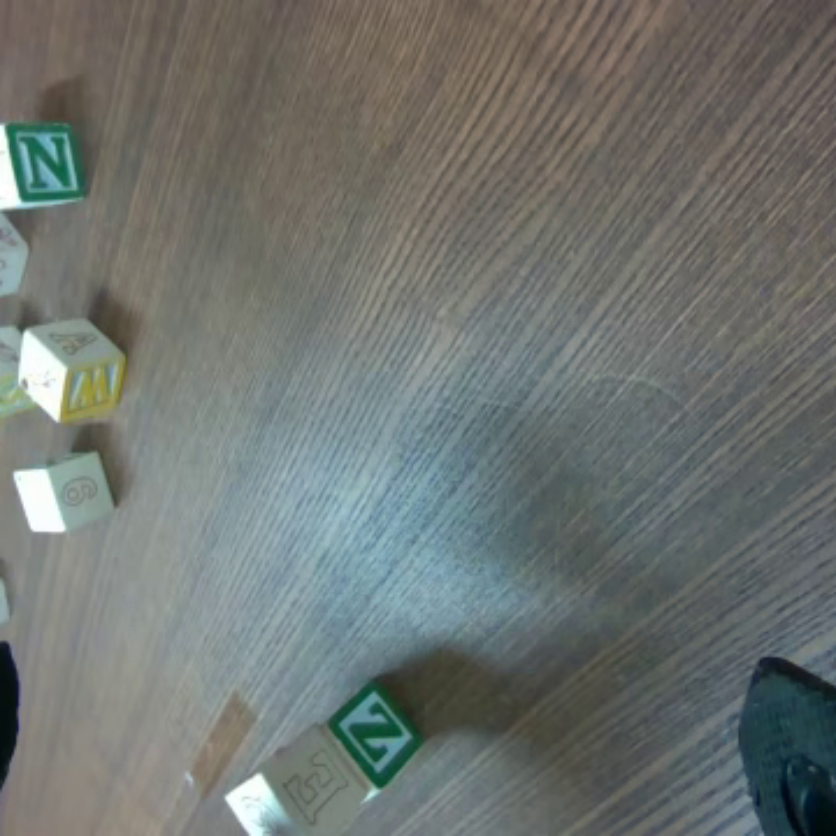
<question>Tell me whether the tower @ (340,760) is left or right of the end effector.</question>
<answer>From what I can see, left.</answer>
<question>How far away along the pointing direction is the tower @ (340,760) from the gripper fingertips?</question>
<answer>4.5 inches forward.</answer>
